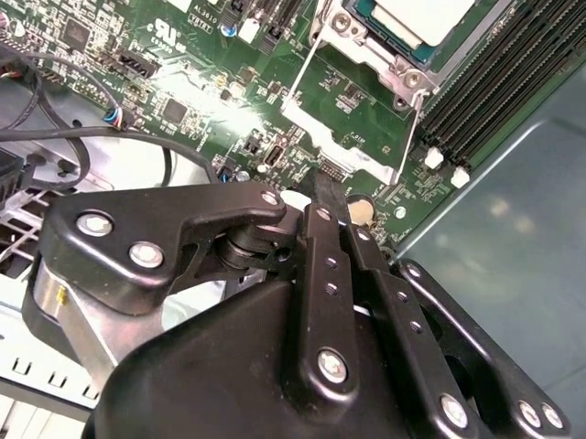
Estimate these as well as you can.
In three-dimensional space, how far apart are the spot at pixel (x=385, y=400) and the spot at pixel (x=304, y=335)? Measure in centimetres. approx 2.1 centimetres
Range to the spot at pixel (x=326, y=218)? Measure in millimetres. About 124 millimetres.
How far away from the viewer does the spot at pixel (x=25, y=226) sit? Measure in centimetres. The spot at pixel (x=25, y=226) sits about 19.2 centimetres away.
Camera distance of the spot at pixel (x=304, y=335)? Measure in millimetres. 66 millimetres or so.
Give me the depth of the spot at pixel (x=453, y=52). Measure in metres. 0.181 metres.
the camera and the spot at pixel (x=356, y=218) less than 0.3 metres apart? yes
